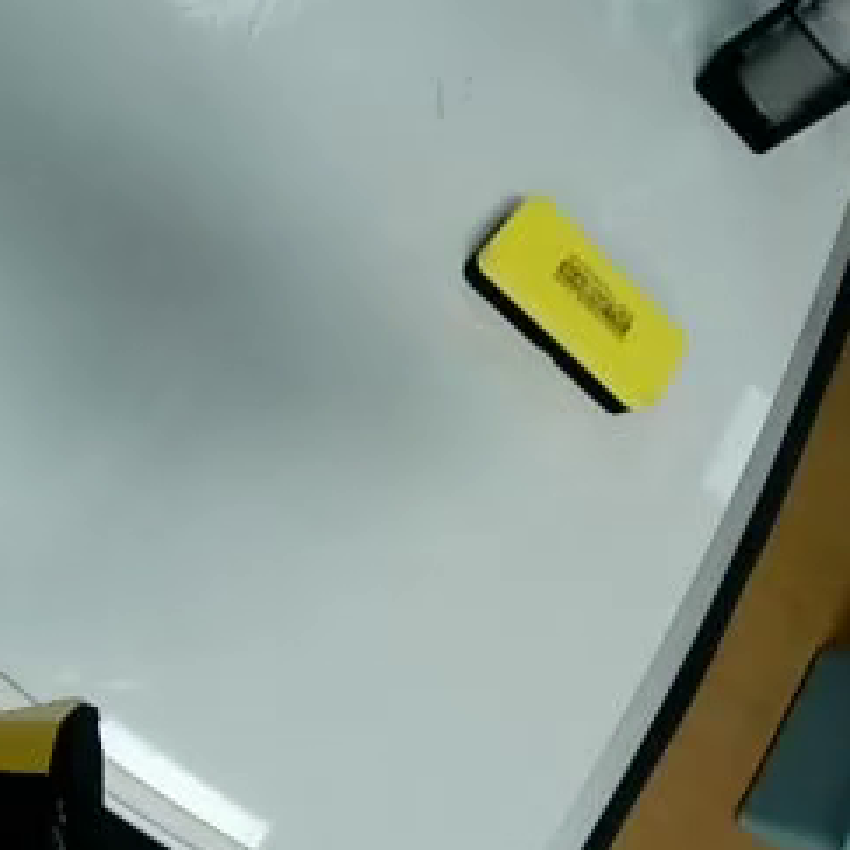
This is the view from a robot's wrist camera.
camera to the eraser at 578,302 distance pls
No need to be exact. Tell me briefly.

The eraser at 578,302 sits about 13 in away.

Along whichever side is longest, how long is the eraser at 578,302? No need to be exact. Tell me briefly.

Looks like 5 in.

